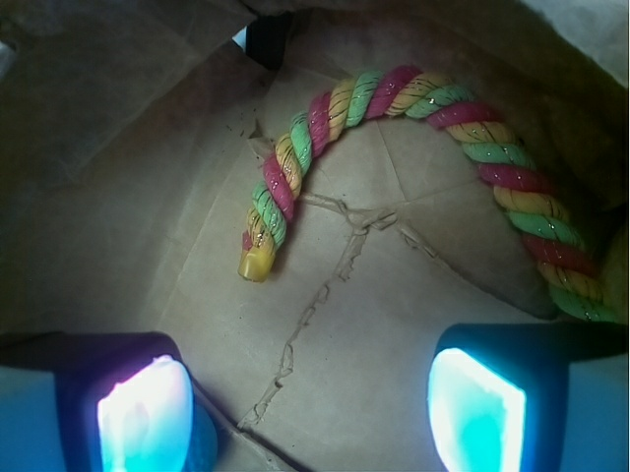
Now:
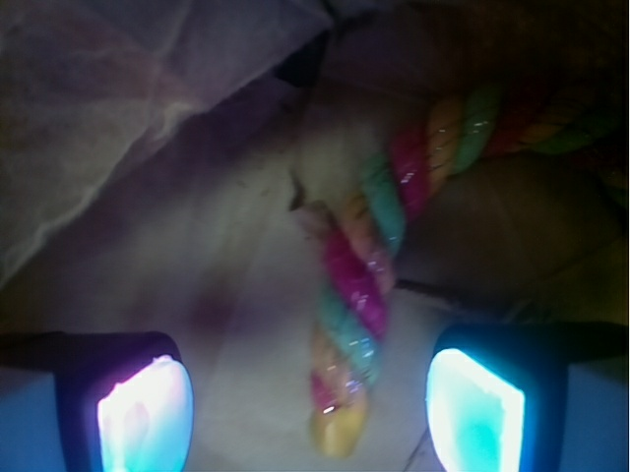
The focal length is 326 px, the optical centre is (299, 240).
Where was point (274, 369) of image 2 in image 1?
[229, 239]
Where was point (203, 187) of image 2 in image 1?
[205, 125]
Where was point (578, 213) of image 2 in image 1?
[439, 160]
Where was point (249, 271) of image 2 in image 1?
[224, 178]
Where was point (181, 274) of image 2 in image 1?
[185, 175]
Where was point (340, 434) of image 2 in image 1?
[250, 262]
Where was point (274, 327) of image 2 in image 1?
[233, 213]
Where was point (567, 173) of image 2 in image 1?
[435, 133]
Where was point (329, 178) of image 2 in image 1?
[279, 125]
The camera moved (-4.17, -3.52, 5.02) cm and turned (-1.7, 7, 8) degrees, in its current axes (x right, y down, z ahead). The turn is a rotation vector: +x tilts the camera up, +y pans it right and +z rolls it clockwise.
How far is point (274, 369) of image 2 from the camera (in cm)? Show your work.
Same point in image 1: (229, 239)
Lens distortion: small
Corrected for the turn = (229, 239) rotated by (1.7, -7, -8) degrees = (186, 242)
Shift in y = 242 − 369 = -127 px
Pixels from centre = 242 − 240 = 2 px
Depth = (focal length × move down − pixels from centre × move ahead) ÷ shift = (326 × (-3.52) − 2 × 5.02) ÷ (-127) = (-1147.52 − 10.04) ÷ (-127) = -1157.56 ÷ (-127) = 9.1 cm
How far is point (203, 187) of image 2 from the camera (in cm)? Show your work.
Same point in image 1: (205, 125)
Lens distortion: small
Corrected for the turn = (205, 125) rotated by (1.7, -7, -8) degrees = (142, 126)
Shift in x = 142 − 203 = -61 px
Pixels from centre = 142 − 299 = -157 px
Depth = (focal length × move right − pixels from centre × move ahead) ÷ shift = (326 × (-4.17) − (-157) × 5.02) ÷ (-61) = (-1359.42 − (-788.14)) ÷ (-61) = -571.28 ÷ (-61) = 9.4 cm
